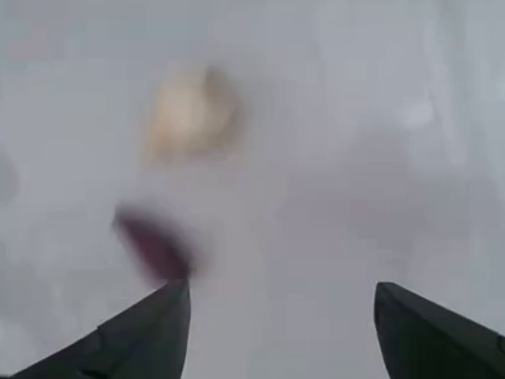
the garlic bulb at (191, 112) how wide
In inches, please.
~2.1 inches

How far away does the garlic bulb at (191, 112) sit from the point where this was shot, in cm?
~23.0 centimeters

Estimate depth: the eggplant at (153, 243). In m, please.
~0.231 meters

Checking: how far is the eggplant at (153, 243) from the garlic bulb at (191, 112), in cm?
~7.8 centimeters

